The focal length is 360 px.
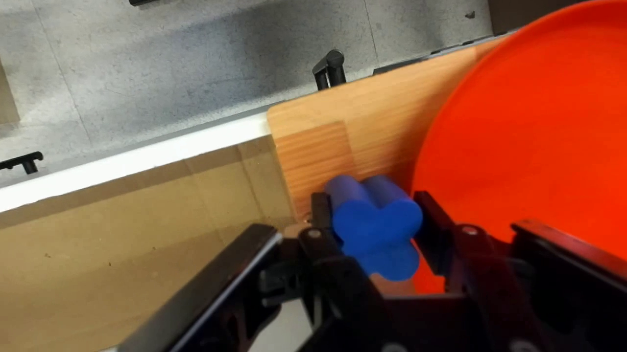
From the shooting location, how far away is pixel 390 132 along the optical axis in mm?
187

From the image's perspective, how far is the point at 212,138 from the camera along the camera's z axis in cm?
21.1

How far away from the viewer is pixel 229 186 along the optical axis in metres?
0.289

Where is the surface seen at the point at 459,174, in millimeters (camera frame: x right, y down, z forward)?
(78, -1, 191)

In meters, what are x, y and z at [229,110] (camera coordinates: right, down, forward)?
(-0.183, -0.144, 0.785)

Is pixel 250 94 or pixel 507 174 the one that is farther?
pixel 250 94

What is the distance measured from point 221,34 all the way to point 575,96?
2.277 feet

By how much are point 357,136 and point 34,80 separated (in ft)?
2.747

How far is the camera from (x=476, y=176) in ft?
0.631

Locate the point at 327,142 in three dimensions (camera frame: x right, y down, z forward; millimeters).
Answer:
(8, -18, 185)

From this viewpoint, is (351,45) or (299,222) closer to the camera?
(299,222)

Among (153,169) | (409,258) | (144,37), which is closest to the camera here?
(409,258)

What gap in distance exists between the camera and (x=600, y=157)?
0.640 feet

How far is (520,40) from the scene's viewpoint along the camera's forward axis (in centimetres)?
16.9

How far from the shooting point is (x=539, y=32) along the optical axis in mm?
168

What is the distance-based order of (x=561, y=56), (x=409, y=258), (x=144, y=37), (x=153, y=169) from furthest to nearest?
(x=144, y=37) → (x=153, y=169) → (x=561, y=56) → (x=409, y=258)

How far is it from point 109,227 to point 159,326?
0.244 m

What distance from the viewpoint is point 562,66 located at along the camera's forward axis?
180 millimetres

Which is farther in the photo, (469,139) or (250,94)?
(250,94)

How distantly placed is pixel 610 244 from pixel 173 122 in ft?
2.503

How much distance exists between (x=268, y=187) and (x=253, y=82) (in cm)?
53.3

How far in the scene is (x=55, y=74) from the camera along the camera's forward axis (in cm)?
74.4

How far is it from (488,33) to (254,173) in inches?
27.92
